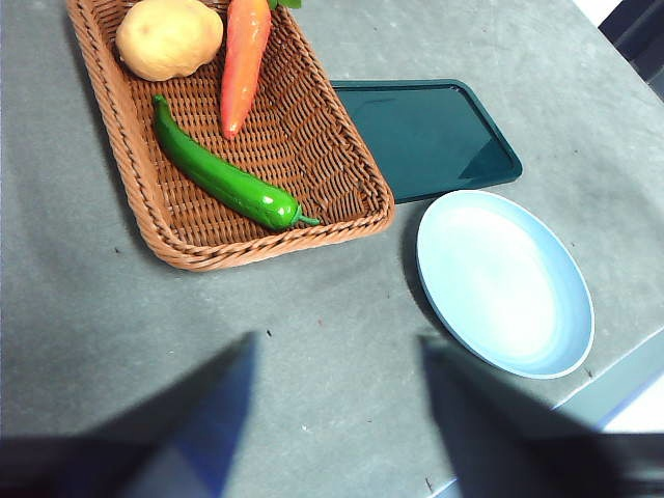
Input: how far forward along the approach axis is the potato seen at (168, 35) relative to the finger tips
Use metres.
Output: Still 0.305 m.
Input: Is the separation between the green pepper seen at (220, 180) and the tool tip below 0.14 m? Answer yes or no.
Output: No
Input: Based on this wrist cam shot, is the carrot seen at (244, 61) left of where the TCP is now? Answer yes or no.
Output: Yes
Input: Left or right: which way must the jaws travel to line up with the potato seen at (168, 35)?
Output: Left for the potato seen at (168, 35).
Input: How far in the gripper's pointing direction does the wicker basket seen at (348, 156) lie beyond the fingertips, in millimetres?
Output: About 284 mm along the axis.
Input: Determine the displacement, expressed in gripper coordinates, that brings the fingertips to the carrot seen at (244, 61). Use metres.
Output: Move 0.083 m to the left, 0.081 m up and 0.330 m forward.
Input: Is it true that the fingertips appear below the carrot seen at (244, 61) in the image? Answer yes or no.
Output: Yes.
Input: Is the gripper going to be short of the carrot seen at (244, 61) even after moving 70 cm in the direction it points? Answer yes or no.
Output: No
